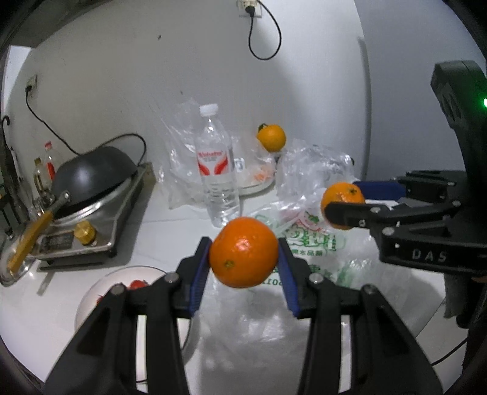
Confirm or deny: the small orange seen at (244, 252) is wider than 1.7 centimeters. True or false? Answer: true
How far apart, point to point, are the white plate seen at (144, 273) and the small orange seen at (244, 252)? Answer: 21.1 centimeters
